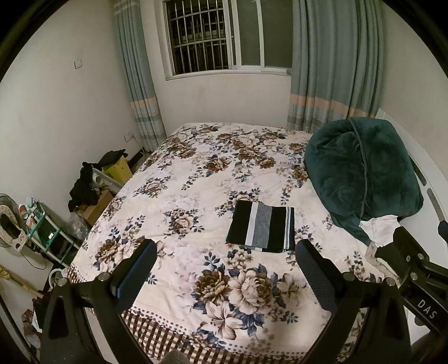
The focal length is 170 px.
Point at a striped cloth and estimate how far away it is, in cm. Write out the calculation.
Location: (260, 226)
Edge pixels: (231, 222), (294, 232)
Span in pixels = √((294 - 231)² + (232 - 222)²) = 64 px
Physical span ≈ 27.7 cm
Depth = focal length × physical span / span in pixels = 170 × 27.7 / 64 = 73.6 cm
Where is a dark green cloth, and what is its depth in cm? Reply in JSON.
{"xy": [360, 170], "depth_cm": 73.7}
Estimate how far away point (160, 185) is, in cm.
101.6
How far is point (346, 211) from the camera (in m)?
0.716
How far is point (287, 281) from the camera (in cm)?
58.2
